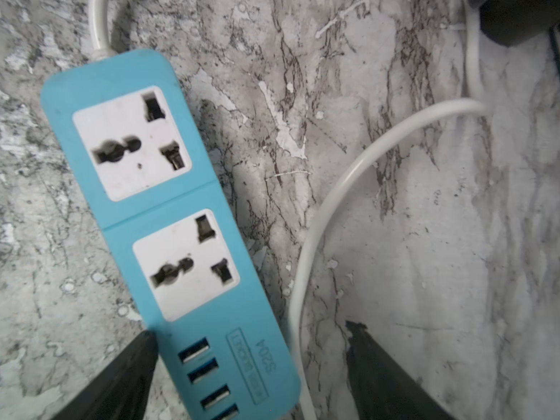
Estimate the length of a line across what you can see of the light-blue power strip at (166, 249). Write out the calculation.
Physical size ≈ 4.6 cm
Edge pixels: (120, 271), (233, 218)
Size in the image = √((233 - 120)² + (271 - 218)²) = 125 px
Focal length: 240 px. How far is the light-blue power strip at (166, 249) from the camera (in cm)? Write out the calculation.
Depth = focal length · physical size / size in the image = 240 · 4.6 / 125 = 8.8 cm
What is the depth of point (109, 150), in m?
0.089
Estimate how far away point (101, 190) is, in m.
0.088
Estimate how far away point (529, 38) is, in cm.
18.3
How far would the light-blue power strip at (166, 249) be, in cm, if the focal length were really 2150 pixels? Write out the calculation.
Depth = focal length · physical size / size in the image = 2150 · 4.6 / 125 = 79.1 cm
